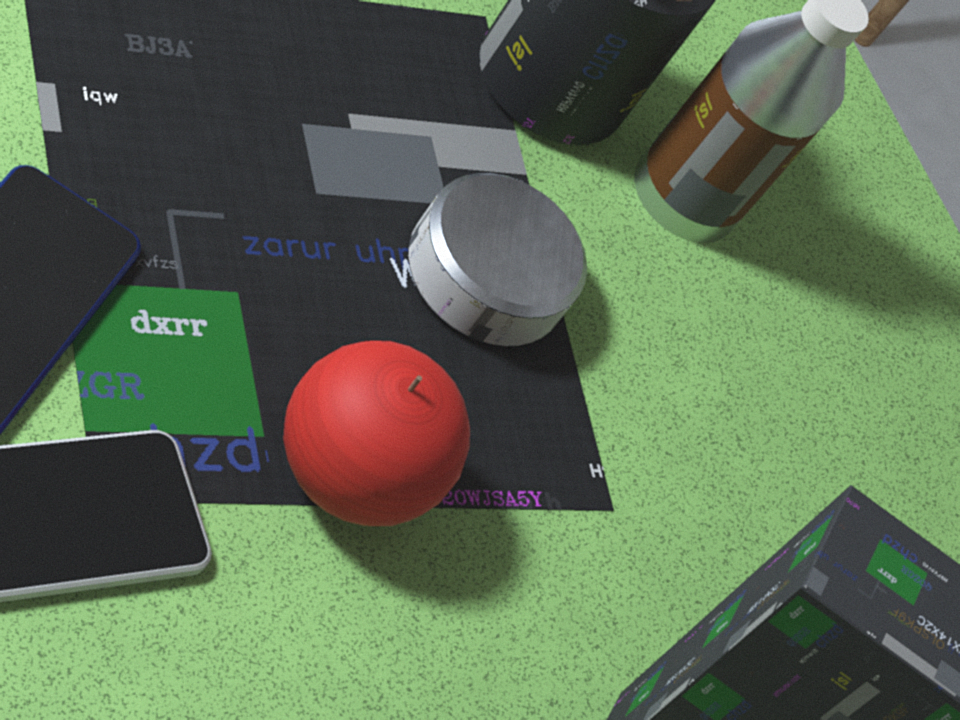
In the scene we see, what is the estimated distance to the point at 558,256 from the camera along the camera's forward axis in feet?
3.794

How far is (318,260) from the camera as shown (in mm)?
1137

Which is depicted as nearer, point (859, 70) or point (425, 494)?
point (425, 494)

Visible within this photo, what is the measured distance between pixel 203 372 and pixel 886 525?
32.9 cm

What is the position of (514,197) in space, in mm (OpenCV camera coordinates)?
(17, -80, 1165)

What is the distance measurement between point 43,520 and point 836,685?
1.101 ft

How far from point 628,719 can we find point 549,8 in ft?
1.226

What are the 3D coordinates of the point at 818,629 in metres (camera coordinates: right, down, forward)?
(0.129, 0.103, 0.899)

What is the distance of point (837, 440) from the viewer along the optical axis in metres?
1.220

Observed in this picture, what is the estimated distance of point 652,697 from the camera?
3.295ft

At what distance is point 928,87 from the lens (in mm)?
2894

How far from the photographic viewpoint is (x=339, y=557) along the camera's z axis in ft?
3.452

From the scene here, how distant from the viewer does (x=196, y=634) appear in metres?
1.001

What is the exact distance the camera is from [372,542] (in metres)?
1.064

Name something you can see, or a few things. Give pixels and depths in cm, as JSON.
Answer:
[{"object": "can", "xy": [497, 259], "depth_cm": 113.8}]

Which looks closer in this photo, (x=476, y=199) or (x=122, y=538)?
(x=122, y=538)

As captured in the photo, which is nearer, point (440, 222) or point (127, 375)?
point (127, 375)

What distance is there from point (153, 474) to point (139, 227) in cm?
13.8
